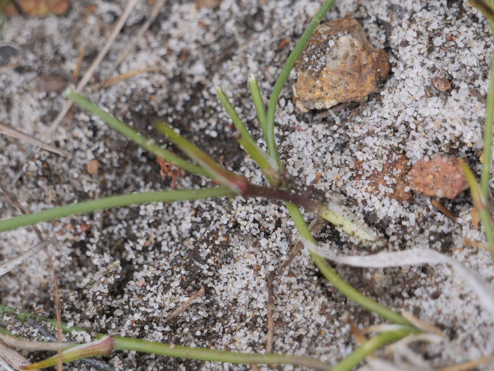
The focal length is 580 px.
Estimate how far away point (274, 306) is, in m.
0.052
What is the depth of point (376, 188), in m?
0.053
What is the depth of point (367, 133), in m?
0.054
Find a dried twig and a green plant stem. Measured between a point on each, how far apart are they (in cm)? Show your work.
Dried twig: at (270, 314), depth: about 5.2 cm
Green plant stem: at (134, 134), depth: about 4.4 cm
Difference across the image: about 1.9 cm
Depth difference = 5.2 - 4.4 = 0.8 cm
Distance = sqrt(difference across the image^2 + depth difference^2) = sqrt(1.9^2 + 0.8^2) = 2.1 cm
